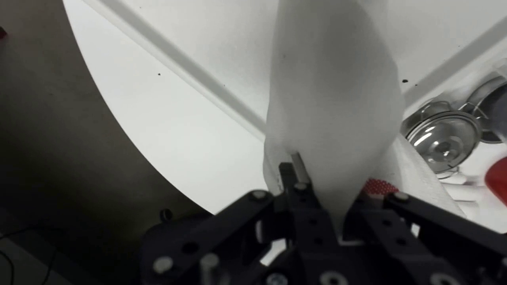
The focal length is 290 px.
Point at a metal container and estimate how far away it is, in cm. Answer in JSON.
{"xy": [441, 130], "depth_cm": 37.0}
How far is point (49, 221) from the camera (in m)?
1.672
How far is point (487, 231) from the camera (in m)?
0.103
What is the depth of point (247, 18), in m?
0.334
